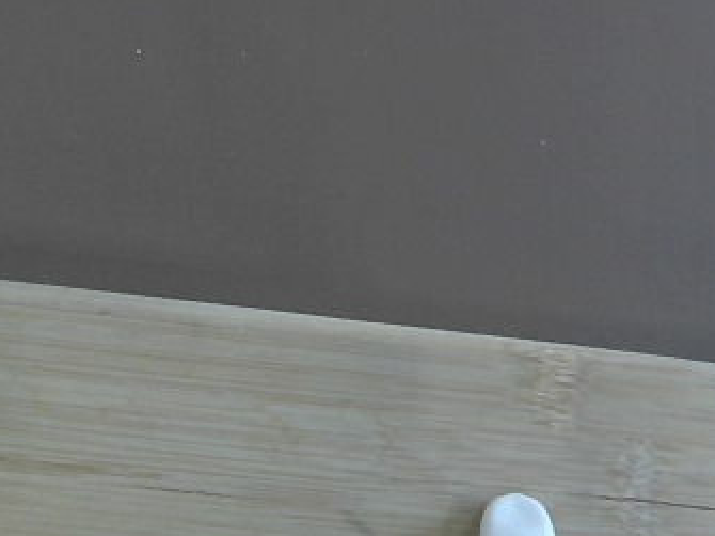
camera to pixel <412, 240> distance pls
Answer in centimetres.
The camera sees pixel <412, 240> at a depth of 25.2 centimetres.
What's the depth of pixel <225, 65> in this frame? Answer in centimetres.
From the viewpoint of this photo, pixel <225, 65> is 25.4 centimetres away.
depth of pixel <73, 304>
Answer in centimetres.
The z-distance from the camera to pixel <73, 304> is 23.6 centimetres.
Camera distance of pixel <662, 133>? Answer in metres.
The distance from the camera to pixel <662, 133> is 0.252 metres.
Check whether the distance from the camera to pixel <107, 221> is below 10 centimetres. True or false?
False.
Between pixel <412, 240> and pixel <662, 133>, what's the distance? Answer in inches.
Measured in 3D, the distance from pixel <412, 240> to pixel <662, 133> is 2.8 inches.
